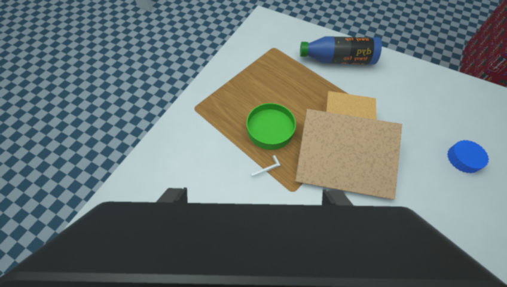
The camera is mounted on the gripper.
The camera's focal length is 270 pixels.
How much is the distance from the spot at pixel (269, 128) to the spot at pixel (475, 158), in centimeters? 35 cm
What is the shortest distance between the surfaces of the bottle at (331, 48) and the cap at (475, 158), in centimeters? 21 cm
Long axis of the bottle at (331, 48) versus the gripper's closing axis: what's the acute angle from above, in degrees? 1 degree
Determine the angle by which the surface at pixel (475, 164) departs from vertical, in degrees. 90 degrees
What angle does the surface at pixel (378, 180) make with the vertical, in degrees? 70 degrees
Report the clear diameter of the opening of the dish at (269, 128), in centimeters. 8 cm
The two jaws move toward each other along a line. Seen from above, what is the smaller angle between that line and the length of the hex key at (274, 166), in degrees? 25 degrees
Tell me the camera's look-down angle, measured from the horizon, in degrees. 60 degrees
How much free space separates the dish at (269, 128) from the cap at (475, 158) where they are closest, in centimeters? 27 cm
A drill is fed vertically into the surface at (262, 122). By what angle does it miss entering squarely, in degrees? 0 degrees
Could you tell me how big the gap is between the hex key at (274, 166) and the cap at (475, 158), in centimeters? 29 cm
